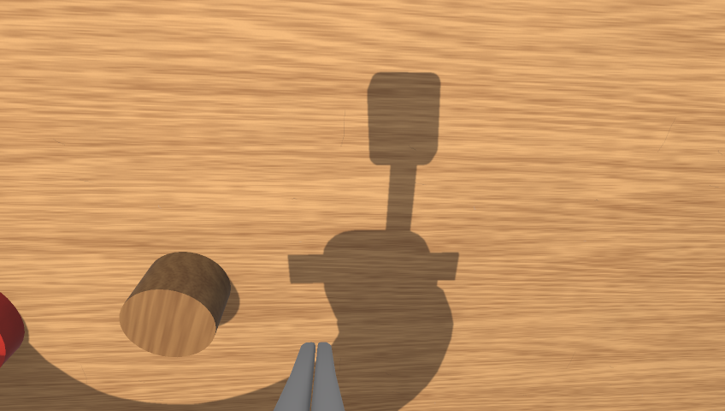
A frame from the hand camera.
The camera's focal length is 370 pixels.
In the approach direction, what's the distance between the fingertips and the cylinder, in metres? Number only.
Answer:
0.086
What does the arm have to do, in the gripper's frame, to bring its fingertips to the surface at (x=350, y=168), in metres?
Answer:
right 0.009, up 0.000 and forward 0.128
How deep is the surface at (x=385, y=403) relative to the fingertips, in the gripper's pointing direction, in metres? Number only.
Answer:
0.123
How far must the arm move sideways so the gripper is aligned with the cylinder, in metres?
Answer:
left 0.090
Exercise: find the lateral displacement from the fingertips to the surface at (x=434, y=400). (in metres)
Answer:
right 0.079
Give the lateral move that would center the gripper on the surface at (x=385, y=403). (in metres)
Answer:
right 0.036
